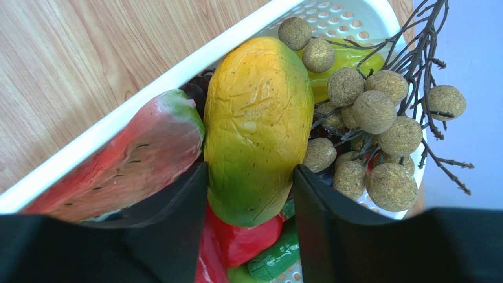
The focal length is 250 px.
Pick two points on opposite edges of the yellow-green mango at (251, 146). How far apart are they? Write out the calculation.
Real size ≈ 10.3 cm
Endpoints: (237, 226), (272, 37)
Size in the image = sqrt((272 - 237)^2 + (226 - 37)^2) = 192 px
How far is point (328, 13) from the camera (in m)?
0.18
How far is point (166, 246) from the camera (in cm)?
8.0
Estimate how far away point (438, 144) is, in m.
0.37
